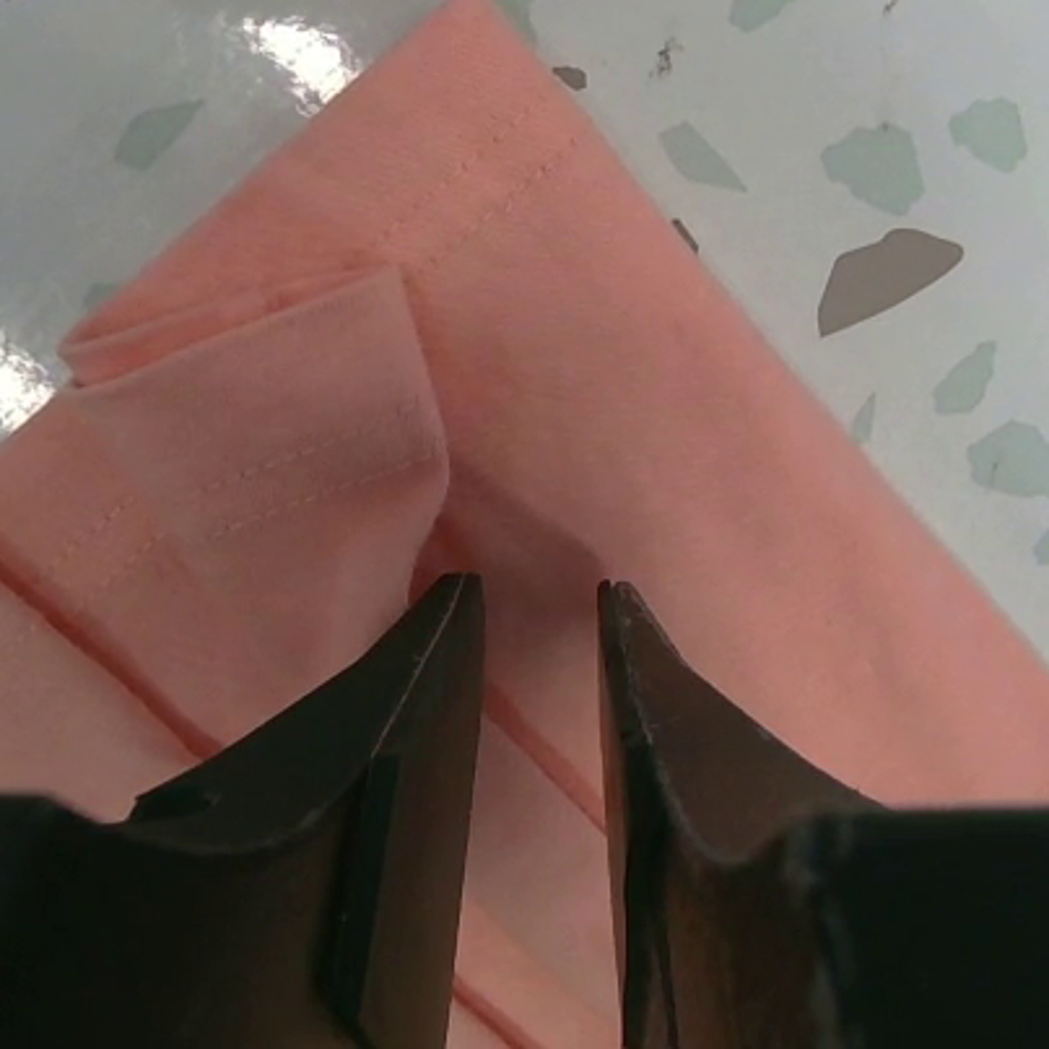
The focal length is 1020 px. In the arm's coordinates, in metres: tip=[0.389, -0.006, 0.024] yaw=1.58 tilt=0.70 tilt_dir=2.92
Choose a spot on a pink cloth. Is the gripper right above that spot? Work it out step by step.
Pink cloth: at (434, 349)
Going straight down, the gripper lands at: (530, 586)
Gap right in the image ≈ -0.014 m
Gap up in the image ≈ 0.036 m
Image right, in the arm's axes = (cos(yaw), sin(yaw)) = (cos(1.58), sin(1.58)) = (-0.009, 1.000)
Image up, in the arm's axes = (-sin(yaw), cos(yaw)) = (-1.000, -0.009)
Move = gap right × image right + gap up × image up = -0.014 × (-0.009, 1.000) + 0.036 × (-1.000, -0.009) = (-0.036, -0.014) m
Target = tip + move = (0.389, -0.006) + (-0.036, -0.014) = (0.353, -0.020) m
Length of the move = √((-0.036)² + (-0.014)²) = 0.039 m
Lined up (within 0.02 m)? 0.039 ≥ 0.02, so no
